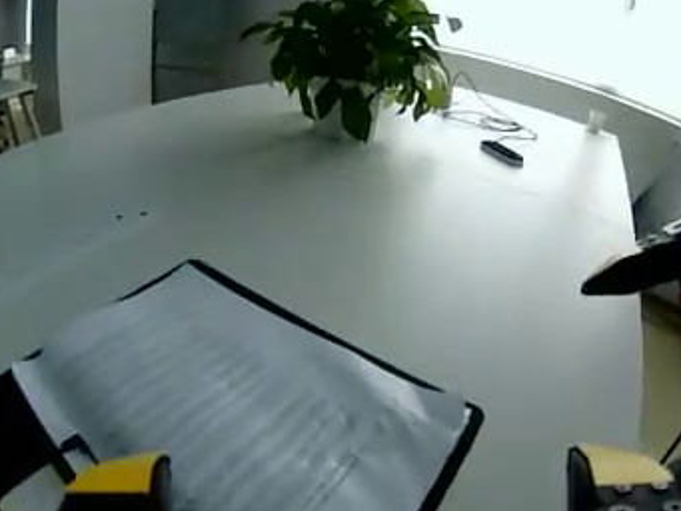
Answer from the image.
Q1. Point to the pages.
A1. (246, 430)

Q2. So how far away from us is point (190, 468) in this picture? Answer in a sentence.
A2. The depth of point (190, 468) is 22.1cm.

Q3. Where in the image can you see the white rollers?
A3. I don't see any white rollers in this image.

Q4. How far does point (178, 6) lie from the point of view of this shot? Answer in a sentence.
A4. Measured from the camera, point (178, 6) is 276.5cm away.

